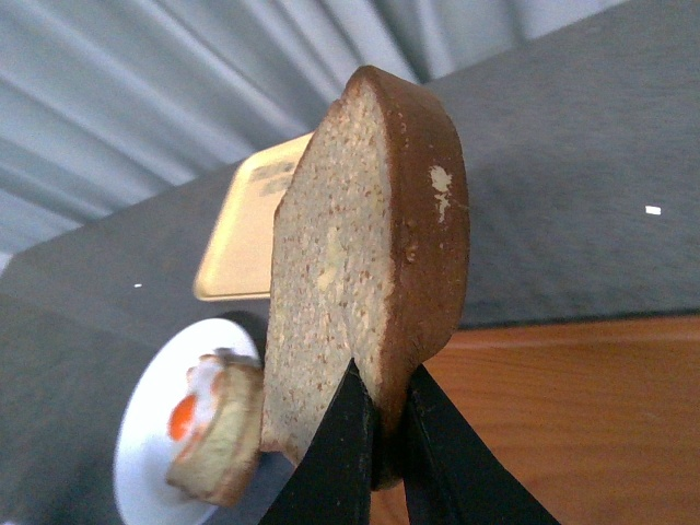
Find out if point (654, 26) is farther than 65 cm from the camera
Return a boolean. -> false
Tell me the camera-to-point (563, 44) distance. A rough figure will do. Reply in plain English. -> 40 cm.
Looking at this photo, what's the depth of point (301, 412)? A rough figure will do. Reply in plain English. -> Roughly 13 cm.
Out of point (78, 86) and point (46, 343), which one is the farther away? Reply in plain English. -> My answer is point (46, 343).
